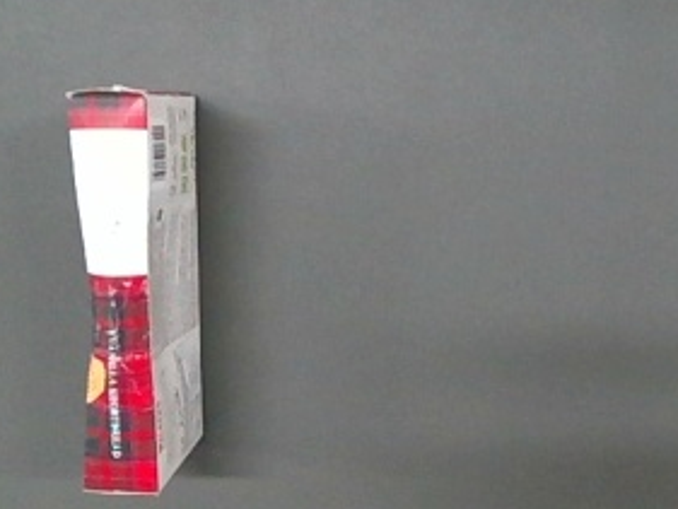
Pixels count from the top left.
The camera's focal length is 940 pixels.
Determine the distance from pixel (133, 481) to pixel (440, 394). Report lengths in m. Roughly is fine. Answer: 0.19 m
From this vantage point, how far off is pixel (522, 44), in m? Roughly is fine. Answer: 0.53 m
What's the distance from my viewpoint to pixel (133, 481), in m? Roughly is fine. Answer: 0.48 m
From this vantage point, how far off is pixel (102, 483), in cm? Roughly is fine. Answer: 49 cm
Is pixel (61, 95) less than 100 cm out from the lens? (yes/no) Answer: Yes
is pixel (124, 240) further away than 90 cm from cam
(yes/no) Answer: No
